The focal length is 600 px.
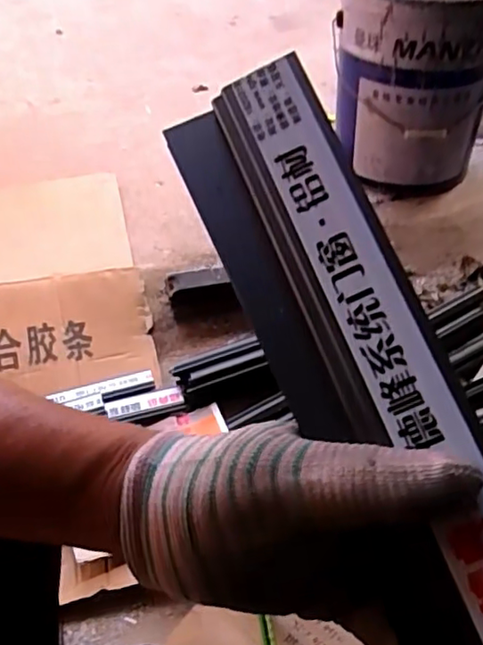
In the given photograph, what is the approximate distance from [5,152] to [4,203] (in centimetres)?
18.0

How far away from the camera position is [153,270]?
99.6 cm

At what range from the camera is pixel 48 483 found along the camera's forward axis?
0.789ft

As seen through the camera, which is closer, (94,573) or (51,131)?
(94,573)

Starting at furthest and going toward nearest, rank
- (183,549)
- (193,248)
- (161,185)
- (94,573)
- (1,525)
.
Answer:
1. (161,185)
2. (193,248)
3. (94,573)
4. (1,525)
5. (183,549)

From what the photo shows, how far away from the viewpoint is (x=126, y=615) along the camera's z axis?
27.26 inches

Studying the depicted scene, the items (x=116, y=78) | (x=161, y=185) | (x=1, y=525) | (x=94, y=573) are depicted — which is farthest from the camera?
(x=116, y=78)

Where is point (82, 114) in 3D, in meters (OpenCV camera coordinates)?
(-0.339, -0.436, 1.414)

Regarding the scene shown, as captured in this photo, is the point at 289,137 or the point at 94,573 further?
the point at 94,573

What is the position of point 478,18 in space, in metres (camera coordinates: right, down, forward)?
(0.365, -0.452, 0.965)

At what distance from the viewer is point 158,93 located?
141.9 centimetres

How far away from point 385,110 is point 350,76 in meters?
0.10

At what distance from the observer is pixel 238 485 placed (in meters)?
0.20

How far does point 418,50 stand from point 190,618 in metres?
0.90

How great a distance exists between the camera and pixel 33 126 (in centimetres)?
134.5

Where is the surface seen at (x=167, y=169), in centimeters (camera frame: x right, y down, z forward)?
(-13.6, -28.0, 121.7)

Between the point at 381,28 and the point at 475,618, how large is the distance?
98.9 centimetres

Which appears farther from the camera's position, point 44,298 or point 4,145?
point 4,145

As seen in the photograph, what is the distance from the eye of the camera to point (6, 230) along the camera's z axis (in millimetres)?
1078

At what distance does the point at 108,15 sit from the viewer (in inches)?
68.29

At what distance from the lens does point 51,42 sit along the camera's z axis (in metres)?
1.61

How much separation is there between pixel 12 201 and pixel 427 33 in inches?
29.14

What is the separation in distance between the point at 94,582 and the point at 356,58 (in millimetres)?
912
